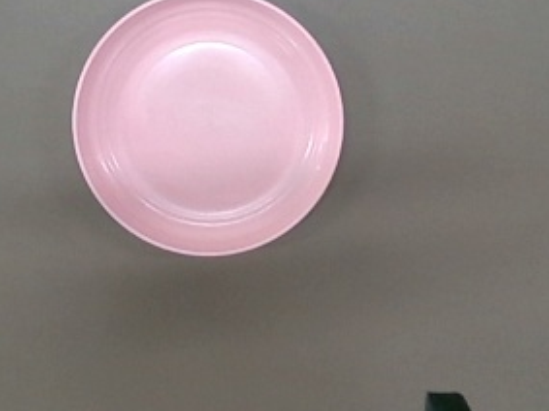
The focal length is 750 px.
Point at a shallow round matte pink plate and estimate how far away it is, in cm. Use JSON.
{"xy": [210, 97], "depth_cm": 56.9}
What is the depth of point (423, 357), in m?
0.60
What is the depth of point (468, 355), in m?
0.60
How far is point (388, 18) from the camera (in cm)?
56.9
